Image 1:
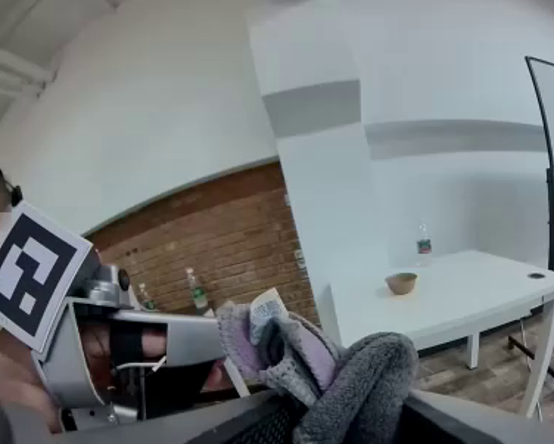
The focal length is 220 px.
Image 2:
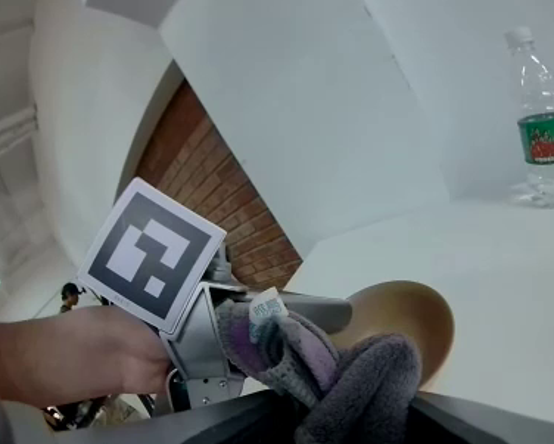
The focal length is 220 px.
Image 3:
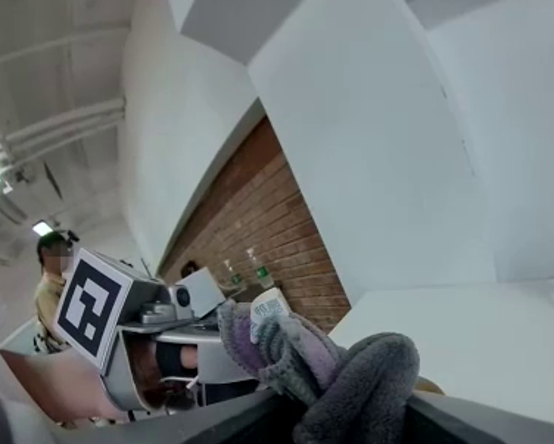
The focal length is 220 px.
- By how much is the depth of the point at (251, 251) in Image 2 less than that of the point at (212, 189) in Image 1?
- 0.296 metres
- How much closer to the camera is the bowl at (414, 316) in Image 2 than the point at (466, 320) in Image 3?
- 0.088 metres
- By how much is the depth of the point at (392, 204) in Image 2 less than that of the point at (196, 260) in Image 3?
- 1.795 metres
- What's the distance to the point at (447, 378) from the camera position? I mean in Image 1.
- about 0.843 metres
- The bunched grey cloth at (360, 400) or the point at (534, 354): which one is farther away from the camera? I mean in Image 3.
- the point at (534, 354)
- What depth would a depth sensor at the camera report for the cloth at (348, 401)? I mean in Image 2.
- about 0.062 metres
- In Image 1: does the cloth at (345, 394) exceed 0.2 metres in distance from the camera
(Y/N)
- N
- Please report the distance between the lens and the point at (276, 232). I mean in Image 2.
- about 0.903 metres
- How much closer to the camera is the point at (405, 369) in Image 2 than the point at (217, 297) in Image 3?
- 1.251 metres
